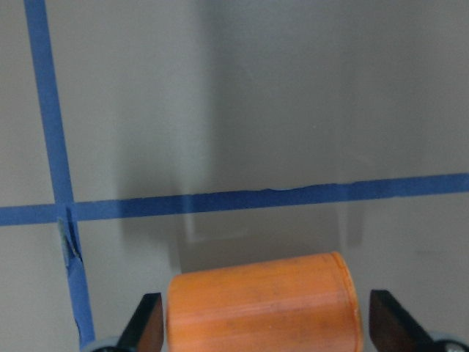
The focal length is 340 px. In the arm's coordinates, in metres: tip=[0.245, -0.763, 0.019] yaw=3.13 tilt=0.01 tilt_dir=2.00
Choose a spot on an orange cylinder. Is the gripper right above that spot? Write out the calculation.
Orange cylinder: pixel (264, 309)
Where the gripper would land: (262, 299)
Offset right in the image ≈ -0.001 m
Offset up in the image ≈ 0.004 m
Image right, in the arm's axes = (cos(yaw), sin(yaw)) = (cos(3.13), sin(3.13)) = (-1.000, 0.012)
Image up, in the arm's axes = (-sin(yaw), cos(yaw)) = (-0.012, -1.000)
Move = offset right × image right + offset up × image up = -0.001 × (-1.000, 0.012) + 0.004 × (-0.012, -1.000) = (0.001, -0.004) m
Goal = tip + move = (0.245, -0.763) + (0.001, -0.004) = (0.246, -0.767) m
Length of the move = √(0.001² + (-0.004)²) = 0.004 m
Lined up (within 0.02 m)? 0.004 < 0.02, so yes
